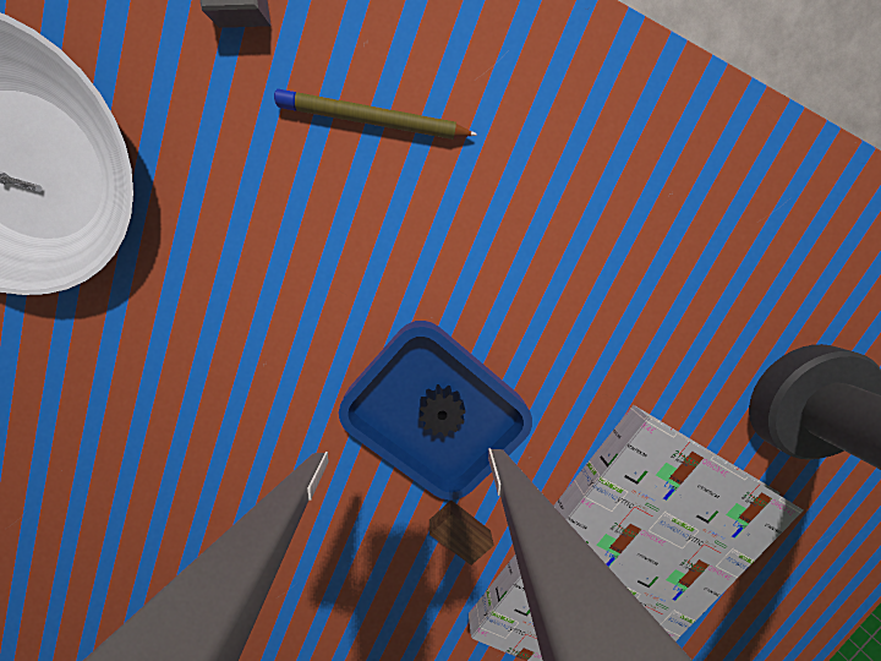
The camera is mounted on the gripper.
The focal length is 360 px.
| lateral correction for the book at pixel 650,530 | right: 0.185m |
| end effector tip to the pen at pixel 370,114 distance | 0.194m |
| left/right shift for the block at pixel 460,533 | right: 0.032m |
